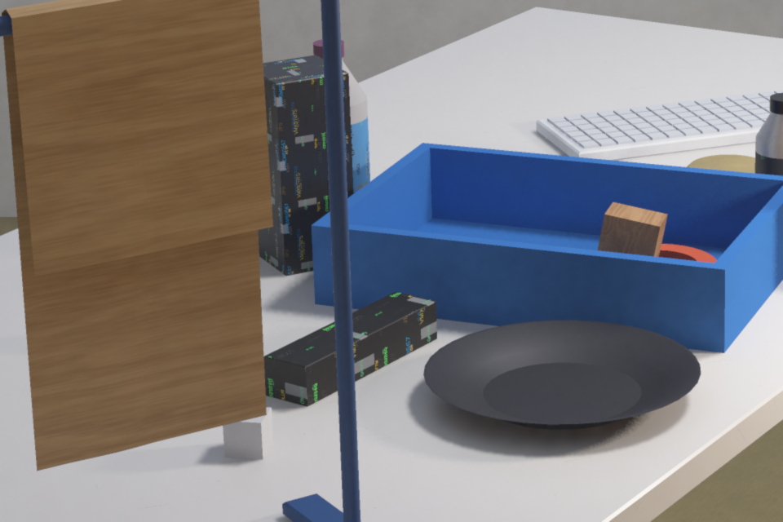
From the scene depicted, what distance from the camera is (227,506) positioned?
195.2 cm

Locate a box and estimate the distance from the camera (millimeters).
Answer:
[373, 343], 2184 millimeters

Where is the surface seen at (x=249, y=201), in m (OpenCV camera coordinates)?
(-0.094, -0.039, 1.736)

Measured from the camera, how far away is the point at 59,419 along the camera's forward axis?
1.739m

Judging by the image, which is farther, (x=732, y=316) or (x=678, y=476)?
(x=732, y=316)

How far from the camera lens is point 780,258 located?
7.725 feet

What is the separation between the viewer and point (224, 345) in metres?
1.786

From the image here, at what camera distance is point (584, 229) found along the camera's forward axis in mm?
2496

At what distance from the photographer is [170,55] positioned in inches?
66.10

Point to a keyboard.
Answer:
[660, 127]

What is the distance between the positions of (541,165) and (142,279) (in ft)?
2.694

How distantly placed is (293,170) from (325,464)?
447 mm

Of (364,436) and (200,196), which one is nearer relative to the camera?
(200,196)

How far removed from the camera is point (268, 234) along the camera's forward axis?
2442 millimetres

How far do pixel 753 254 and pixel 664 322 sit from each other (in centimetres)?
10.8

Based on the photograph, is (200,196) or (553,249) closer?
(200,196)

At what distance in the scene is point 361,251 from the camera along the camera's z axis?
7.590 ft

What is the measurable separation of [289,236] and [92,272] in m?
0.703

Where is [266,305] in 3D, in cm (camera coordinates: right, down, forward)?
(-11.3, 4.0, 235.2)
